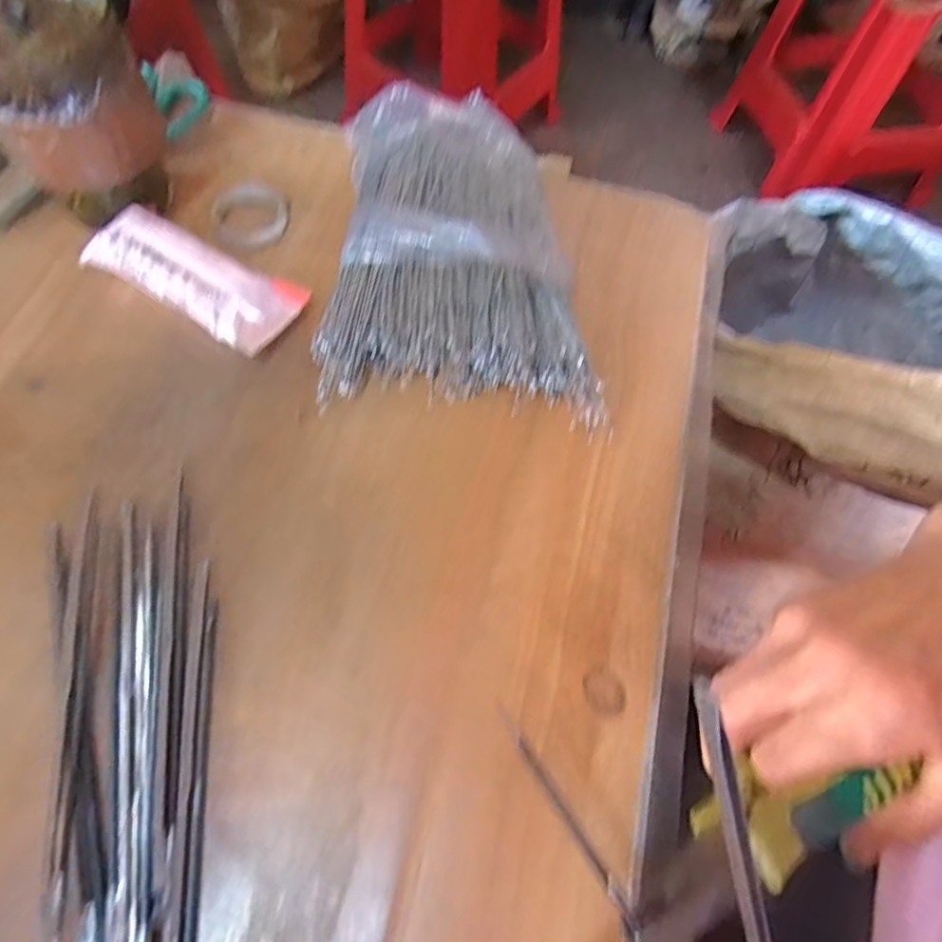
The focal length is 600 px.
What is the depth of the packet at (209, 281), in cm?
35.3
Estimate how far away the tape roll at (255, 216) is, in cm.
38.7
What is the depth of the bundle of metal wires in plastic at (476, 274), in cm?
36.3
